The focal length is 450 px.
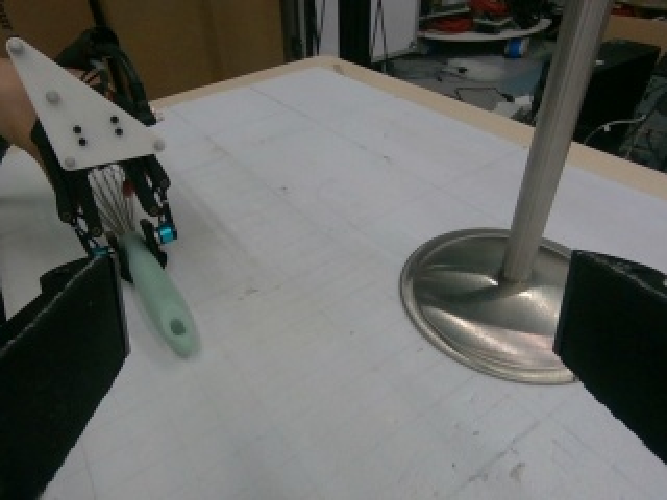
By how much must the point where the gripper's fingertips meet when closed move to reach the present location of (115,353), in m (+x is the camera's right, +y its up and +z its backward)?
(-0.040, -0.013, 0.029)

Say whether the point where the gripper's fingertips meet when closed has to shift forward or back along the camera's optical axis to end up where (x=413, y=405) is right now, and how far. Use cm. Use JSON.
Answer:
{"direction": "forward", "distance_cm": 14.8}

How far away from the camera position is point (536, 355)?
28.0cm

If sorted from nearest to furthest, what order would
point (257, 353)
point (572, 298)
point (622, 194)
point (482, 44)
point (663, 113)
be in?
point (572, 298), point (257, 353), point (622, 194), point (663, 113), point (482, 44)

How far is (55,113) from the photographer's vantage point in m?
0.241

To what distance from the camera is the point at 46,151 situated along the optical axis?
283mm

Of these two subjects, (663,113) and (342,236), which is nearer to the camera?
(342,236)

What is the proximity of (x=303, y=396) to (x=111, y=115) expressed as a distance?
202 millimetres

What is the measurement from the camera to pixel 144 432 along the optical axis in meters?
0.246

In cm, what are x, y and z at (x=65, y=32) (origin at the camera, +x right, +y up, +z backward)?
(-92.1, 75.0, -146.8)

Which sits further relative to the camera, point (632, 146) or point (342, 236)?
point (632, 146)

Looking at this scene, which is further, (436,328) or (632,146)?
(632,146)

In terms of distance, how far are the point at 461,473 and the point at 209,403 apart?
0.141 m

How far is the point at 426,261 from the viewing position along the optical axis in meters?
0.350

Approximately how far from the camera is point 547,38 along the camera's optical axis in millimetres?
3003

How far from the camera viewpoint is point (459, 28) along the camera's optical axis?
114.49 inches

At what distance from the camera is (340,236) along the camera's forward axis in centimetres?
38.4

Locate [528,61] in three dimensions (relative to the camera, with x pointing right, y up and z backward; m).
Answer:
(1.132, 1.104, -2.753)

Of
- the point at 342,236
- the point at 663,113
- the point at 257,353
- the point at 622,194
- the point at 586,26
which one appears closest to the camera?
the point at 586,26

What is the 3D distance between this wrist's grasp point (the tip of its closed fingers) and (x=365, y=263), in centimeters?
24.4

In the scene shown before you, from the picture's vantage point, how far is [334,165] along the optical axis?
0.478 meters

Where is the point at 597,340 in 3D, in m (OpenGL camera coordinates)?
(0.047, -0.016, -0.085)

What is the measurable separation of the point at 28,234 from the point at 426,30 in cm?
294.9

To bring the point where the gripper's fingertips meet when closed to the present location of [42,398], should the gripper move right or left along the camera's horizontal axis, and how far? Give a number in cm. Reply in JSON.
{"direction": "left", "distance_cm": 4.0}

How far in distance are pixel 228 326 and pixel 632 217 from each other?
13.31 inches

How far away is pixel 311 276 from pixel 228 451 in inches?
5.69

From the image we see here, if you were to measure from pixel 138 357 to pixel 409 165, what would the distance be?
31.8cm
